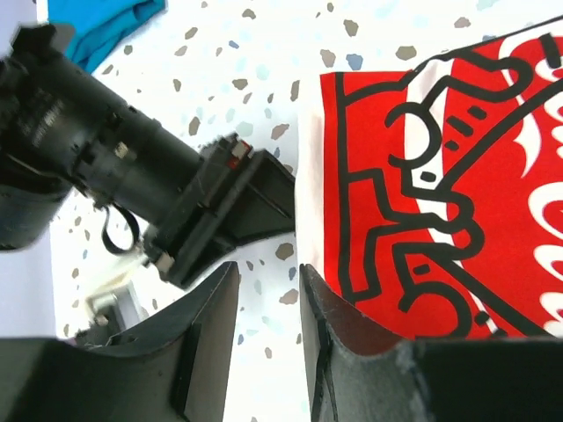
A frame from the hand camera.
Along the camera's viewing axis, the spot at pixel column 25, row 82 is 17 cm out.
Seen from the camera, the spot at pixel column 179, row 320 lies at a depth of 9 cm.
The distance from the camera to the spot at pixel column 168, row 247 is 20 cm.
For the spot at pixel column 246, row 156 versus the spot at pixel column 202, row 40, the deeper object is the spot at pixel column 202, row 40.
Between the spot at pixel column 285, row 219 and the spot at pixel column 238, row 55, the one lying at greater depth is the spot at pixel column 238, row 55.
The direct distance between the spot at pixel column 168, row 247 and the spot at pixel column 246, row 156 works out to 7 cm.
